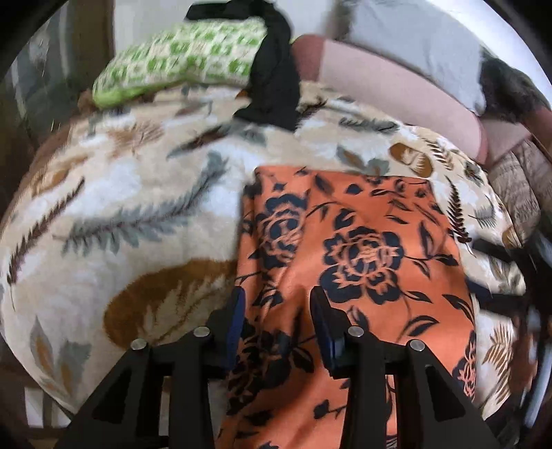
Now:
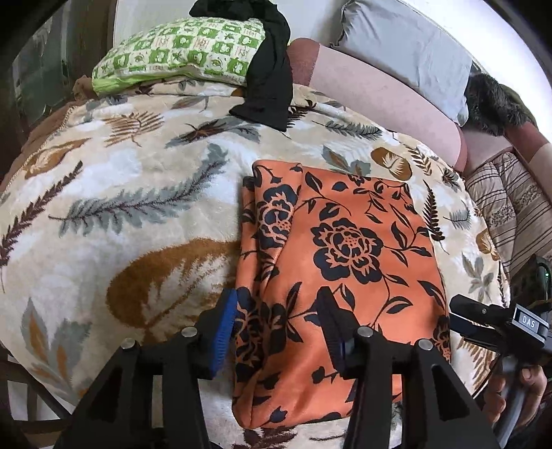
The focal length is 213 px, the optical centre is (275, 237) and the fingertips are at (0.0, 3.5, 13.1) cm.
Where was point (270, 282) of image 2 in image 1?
[272, 307]
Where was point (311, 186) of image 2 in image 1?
[321, 191]
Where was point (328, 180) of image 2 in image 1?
[340, 183]
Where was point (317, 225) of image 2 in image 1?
[330, 236]
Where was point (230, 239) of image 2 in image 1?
[231, 259]
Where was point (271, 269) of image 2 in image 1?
[273, 293]
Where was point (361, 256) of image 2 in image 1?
[377, 271]
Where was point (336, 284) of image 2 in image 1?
[347, 306]
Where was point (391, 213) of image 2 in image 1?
[416, 212]
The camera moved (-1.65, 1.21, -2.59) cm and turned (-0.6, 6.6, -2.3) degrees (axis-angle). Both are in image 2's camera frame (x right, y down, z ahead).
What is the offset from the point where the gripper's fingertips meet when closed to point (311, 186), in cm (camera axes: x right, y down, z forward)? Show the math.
Match in image 1: (321, 191)
Lens distortion: small
Corrected for the turn = (321, 191) rotated by (0.6, -6.6, 2.3) degrees = (298, 191)
Disparity in x = 298 - 311 = -13 px
Pixels from centre = 298 - 275 = 23 px
Depth = (focal length × move right - pixels from centre × move ahead) / disparity = (213 × (-1.65) - 23 × (-2.59)) / (-13) = (-351.45 - (-59.57)) / (-13) = -291.88 / (-13) = 22.5 cm
Right of the camera ≈ 3.9 cm
Down from the camera ≈ -5.5 cm
From the fingertips = (right, down, depth) - fingertips = (3.9, -5.5, 22.5) - (0.0, 3.5, 13.1) = (3.9, -9.0, 9.4) cm
If I closed now, would that point be between the fingertips? no
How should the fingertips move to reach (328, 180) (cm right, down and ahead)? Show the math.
Match in image 1: (340, 183)
Lens distortion: too large to triangulate
Estimated depth ≈ 22.8 cm
Right of the camera ≈ 6.0 cm
Down from the camera ≈ -6.4 cm
From the fingertips = (right, down, depth) - fingertips = (6.0, -6.4, 22.8) - (0.0, 3.5, 13.1) = (6.0, -9.9, 9.7) cm
If I closed now, would that point be between the fingertips? no
